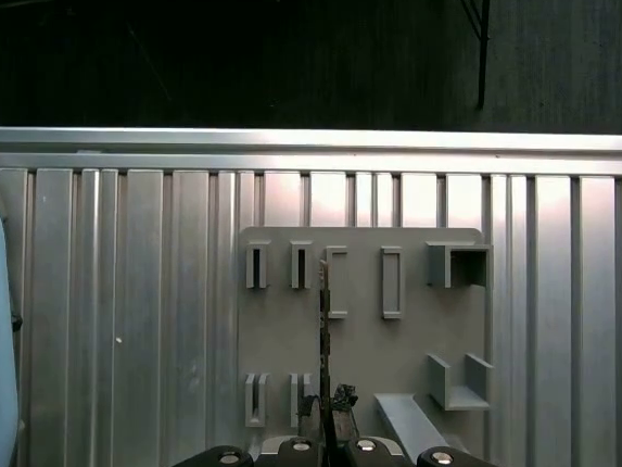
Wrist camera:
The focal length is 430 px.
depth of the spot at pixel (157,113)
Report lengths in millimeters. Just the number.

1194

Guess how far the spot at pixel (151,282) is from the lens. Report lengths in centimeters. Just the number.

36.5

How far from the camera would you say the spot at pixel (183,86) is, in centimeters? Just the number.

119.6

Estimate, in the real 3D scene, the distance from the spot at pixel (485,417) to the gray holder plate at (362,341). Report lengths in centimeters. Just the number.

12.9

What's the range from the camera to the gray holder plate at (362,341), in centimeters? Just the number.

36.6

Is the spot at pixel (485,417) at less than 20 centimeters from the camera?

nope

